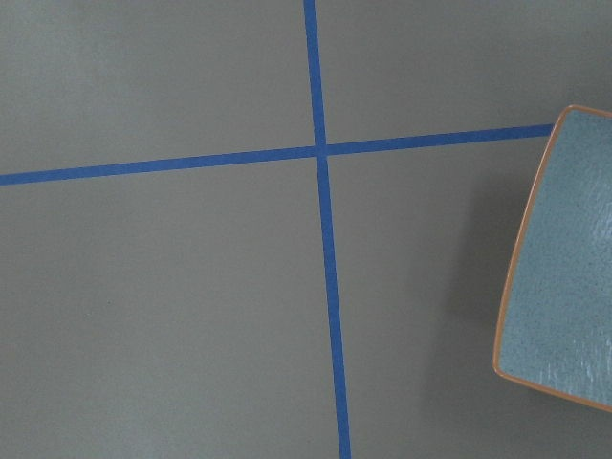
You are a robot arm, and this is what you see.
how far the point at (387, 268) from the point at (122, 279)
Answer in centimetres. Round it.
around 24 cm

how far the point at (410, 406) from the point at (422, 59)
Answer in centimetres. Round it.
around 31 cm

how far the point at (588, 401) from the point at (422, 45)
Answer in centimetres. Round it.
around 31 cm

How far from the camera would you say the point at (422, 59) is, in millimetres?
around 393 mm

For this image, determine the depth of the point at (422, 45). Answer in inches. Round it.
around 15 in

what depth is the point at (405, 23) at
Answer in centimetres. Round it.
around 39 cm

